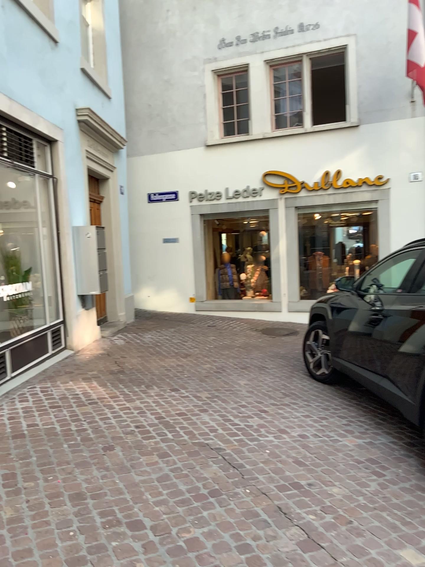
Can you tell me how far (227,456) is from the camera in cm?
318

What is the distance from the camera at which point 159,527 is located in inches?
91.4

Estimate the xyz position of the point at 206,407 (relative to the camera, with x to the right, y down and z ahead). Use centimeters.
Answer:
(-7, 111, 416)

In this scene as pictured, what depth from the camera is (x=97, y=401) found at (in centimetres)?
417

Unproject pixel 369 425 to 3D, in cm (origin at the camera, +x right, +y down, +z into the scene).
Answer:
(133, 122, 400)

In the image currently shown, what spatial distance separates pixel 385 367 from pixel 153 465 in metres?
2.04

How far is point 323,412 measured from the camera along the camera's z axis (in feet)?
13.9

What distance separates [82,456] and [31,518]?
0.70m

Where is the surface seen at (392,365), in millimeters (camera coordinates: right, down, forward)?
(1432, 671, 3768)

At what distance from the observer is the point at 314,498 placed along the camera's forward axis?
2.69 metres

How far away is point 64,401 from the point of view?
13.6ft

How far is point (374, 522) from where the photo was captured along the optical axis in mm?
2479

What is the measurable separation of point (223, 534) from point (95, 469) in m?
0.98

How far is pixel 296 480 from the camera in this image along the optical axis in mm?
2893

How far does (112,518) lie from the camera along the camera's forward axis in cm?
238
